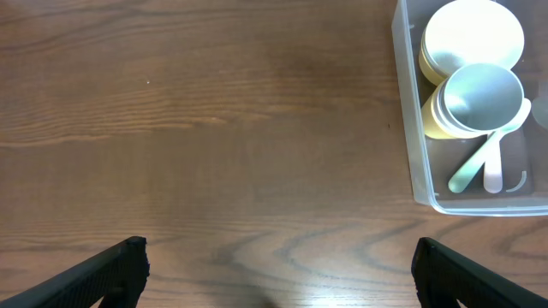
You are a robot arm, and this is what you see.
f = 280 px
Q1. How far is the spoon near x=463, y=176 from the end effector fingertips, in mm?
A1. 399

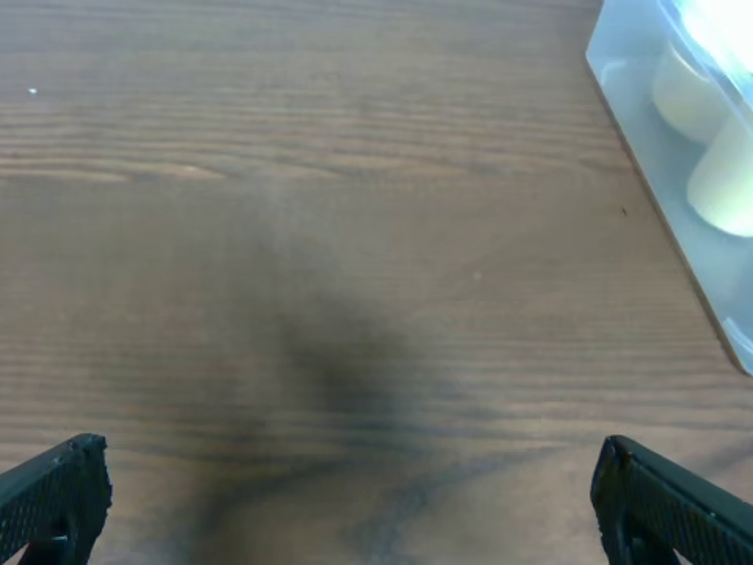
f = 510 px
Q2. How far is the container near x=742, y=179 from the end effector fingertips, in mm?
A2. 292

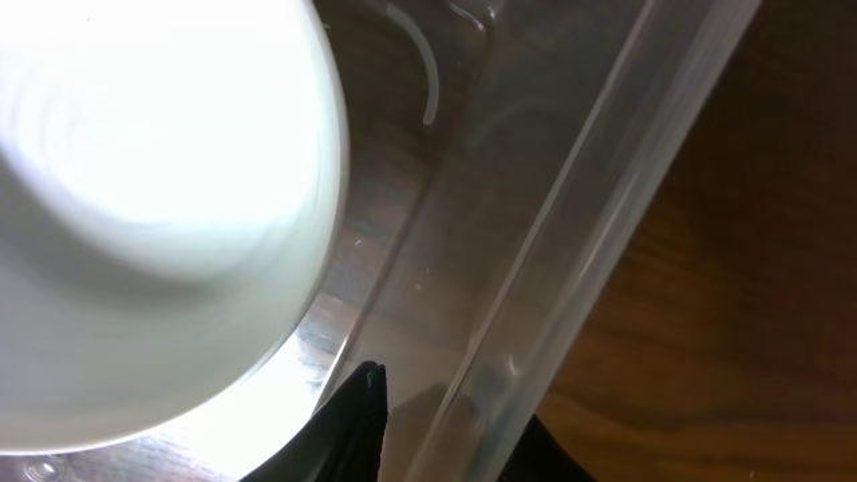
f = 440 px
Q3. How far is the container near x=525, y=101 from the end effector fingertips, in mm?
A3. 104

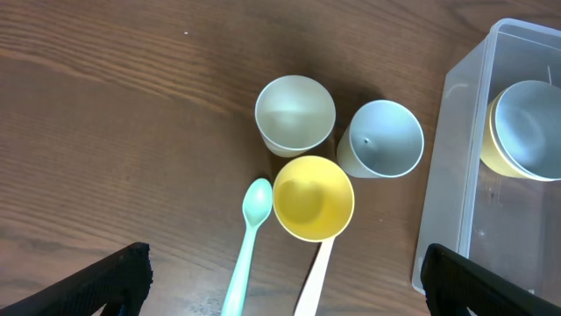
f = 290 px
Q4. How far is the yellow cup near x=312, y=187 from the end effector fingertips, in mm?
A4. 242

